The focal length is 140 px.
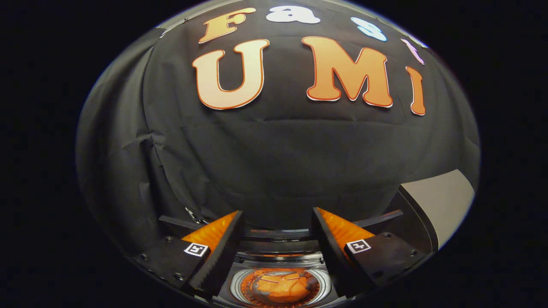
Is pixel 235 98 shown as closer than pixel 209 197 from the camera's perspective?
Yes

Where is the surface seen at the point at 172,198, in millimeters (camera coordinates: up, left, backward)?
(-264, 573, -550)

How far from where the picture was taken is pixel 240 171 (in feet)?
2.010

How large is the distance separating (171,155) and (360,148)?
88.6cm

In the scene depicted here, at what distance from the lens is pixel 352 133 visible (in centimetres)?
48.0

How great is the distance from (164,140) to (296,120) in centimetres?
63.0

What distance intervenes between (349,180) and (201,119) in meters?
0.744

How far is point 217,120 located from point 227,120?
0.049 meters

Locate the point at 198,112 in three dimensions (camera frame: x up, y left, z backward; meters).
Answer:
(0.216, 0.343, -0.499)

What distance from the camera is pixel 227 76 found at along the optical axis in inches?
16.47

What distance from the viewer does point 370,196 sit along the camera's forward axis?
0.606 meters

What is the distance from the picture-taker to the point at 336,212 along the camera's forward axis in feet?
2.219

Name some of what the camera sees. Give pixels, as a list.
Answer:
- washing machine (280,282)

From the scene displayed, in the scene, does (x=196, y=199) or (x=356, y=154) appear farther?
(x=196, y=199)

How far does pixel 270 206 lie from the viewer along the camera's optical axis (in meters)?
0.697

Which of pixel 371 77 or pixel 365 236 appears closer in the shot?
pixel 365 236

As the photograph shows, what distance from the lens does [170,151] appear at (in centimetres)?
53.5

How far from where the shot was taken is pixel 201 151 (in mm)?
586
